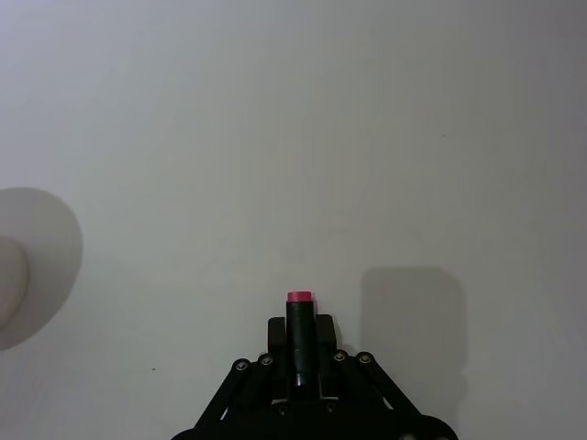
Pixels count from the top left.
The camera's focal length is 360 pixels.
Question: Which is nearest the camera out of the pink-tipped pen at x=299, y=322 and the spot at pixel x=564, y=215?
Answer: The pink-tipped pen at x=299, y=322 is in front.

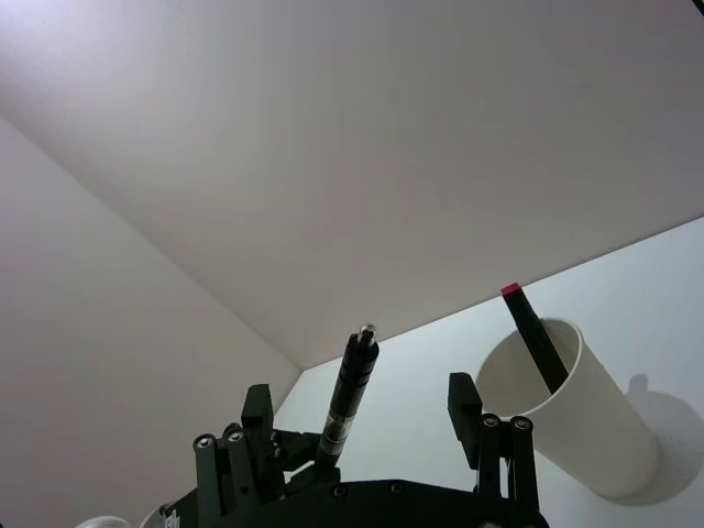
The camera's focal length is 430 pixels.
Question: Which is nearest the camera out of the spot at pixel x=439, y=197 and the spot at pixel x=140, y=384?
Answer: The spot at pixel x=439, y=197 is in front.

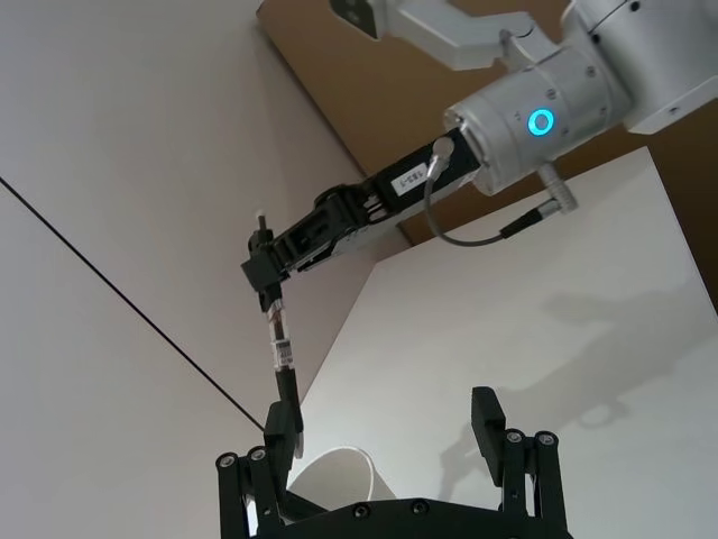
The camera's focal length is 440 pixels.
Question: Which is nearest the camera out of the spot at pixel x=54, y=40 and the spot at pixel x=583, y=513?
Answer: The spot at pixel x=583, y=513 is in front.

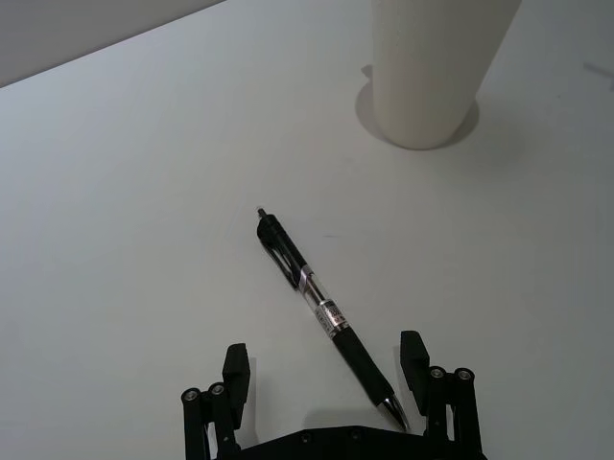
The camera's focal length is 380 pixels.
Question: Which is nearest the camera out of the black pen at x=322, y=309 and the spot at pixel x=511, y=80?
Answer: The black pen at x=322, y=309 is in front.

